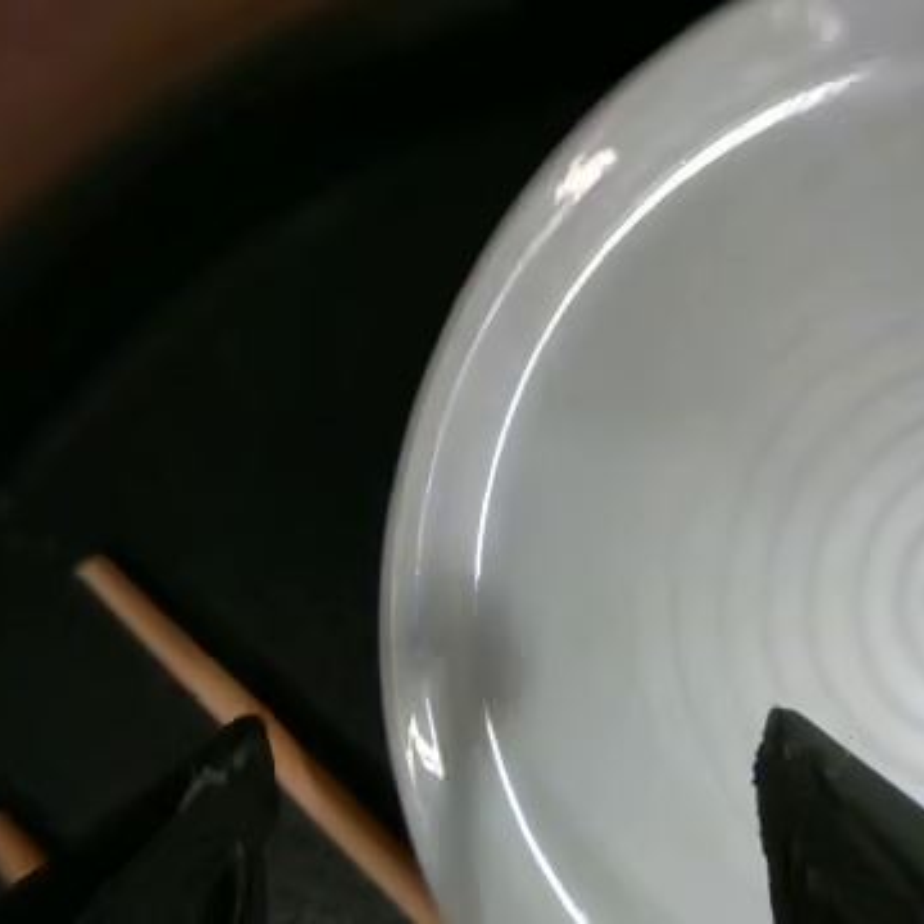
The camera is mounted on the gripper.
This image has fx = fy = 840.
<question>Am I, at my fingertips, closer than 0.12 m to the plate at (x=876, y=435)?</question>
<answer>yes</answer>
